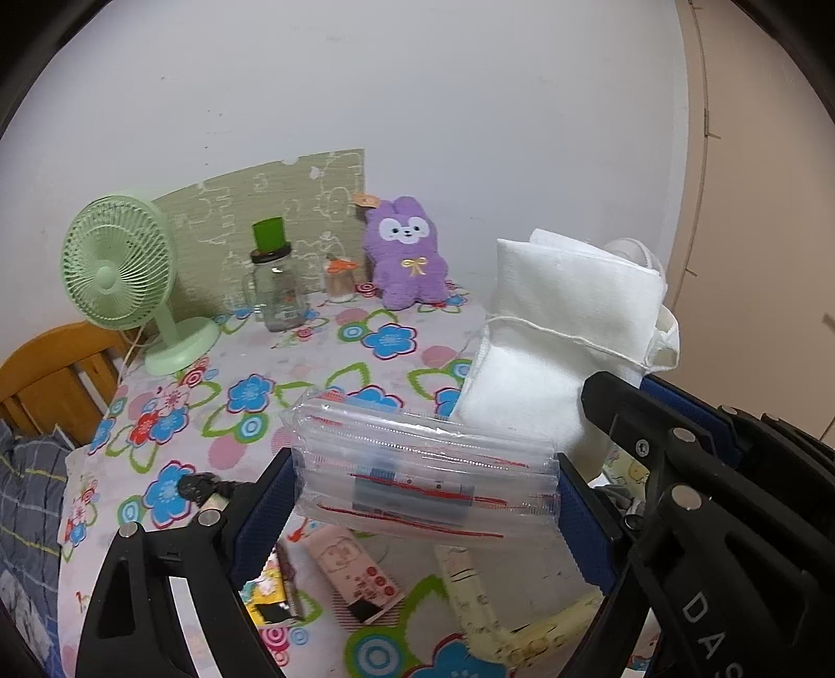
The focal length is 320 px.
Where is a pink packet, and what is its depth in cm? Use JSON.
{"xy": [360, 579], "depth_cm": 20.7}
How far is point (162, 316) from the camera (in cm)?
42.6
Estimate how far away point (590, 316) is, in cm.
9.4
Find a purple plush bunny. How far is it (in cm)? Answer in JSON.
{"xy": [410, 256], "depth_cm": 52.6}
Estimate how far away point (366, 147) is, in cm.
49.6
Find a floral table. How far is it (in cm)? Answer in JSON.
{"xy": [324, 376], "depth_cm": 41.7}
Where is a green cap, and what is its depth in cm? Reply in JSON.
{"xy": [271, 234], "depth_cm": 42.7}
